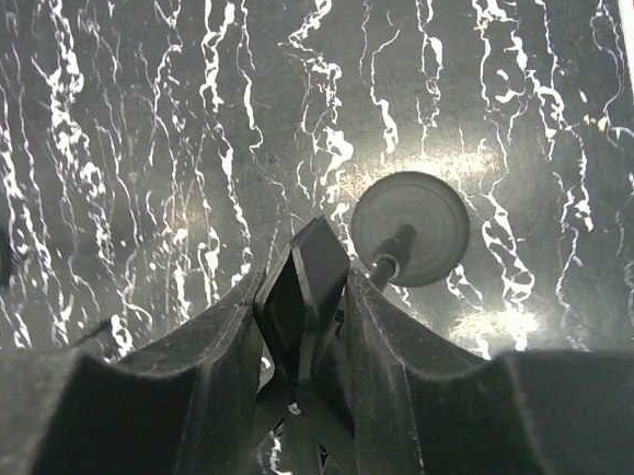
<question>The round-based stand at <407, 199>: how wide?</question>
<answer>11.2 centimeters wide.</answer>
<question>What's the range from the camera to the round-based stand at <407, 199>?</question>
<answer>41.7 centimeters.</answer>
